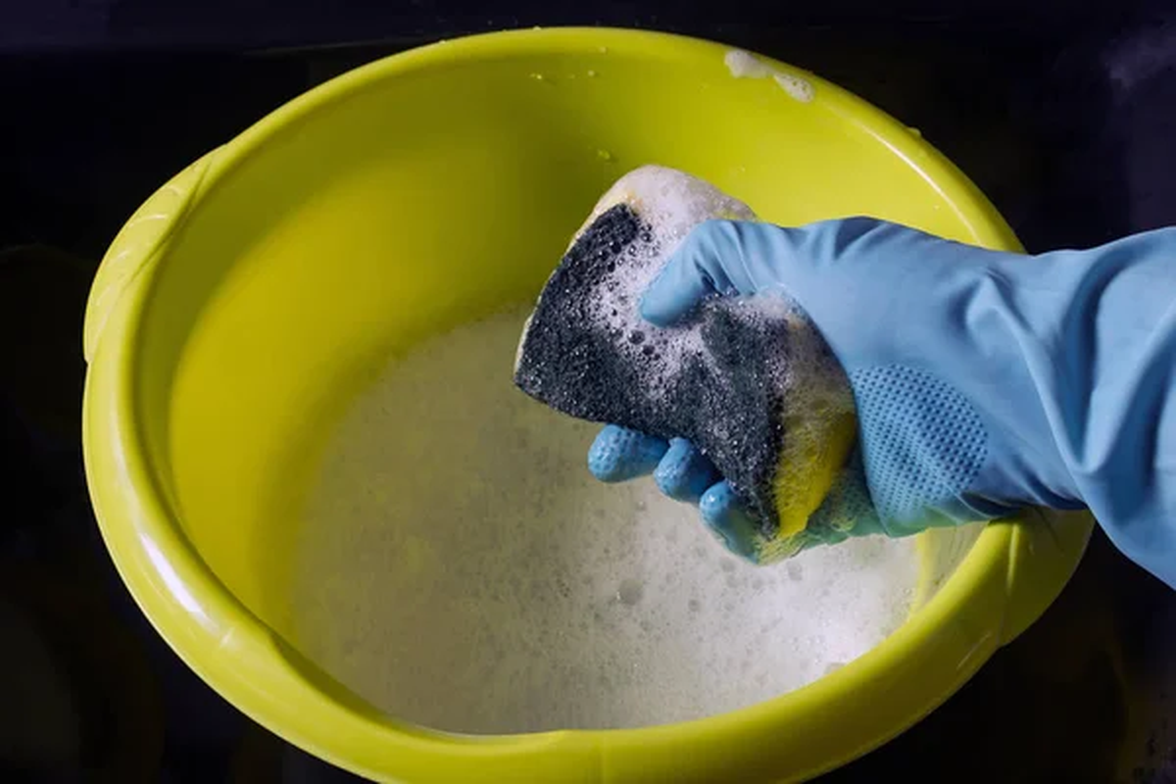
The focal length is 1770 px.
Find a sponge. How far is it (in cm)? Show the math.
Location: (696, 359)
Edge pixels: (575, 242), (826, 492)
Apparent size = √((826 − 575)² + (492 − 242)²) = 354 px
Actual size ≈ 11.0 cm
Depth = focal length × actual size ÷ apparent size = 1770 × 11.0 ÷ 354 = 55.0 cm
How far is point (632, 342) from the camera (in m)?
0.559
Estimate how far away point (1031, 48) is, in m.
0.700
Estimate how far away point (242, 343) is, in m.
0.606
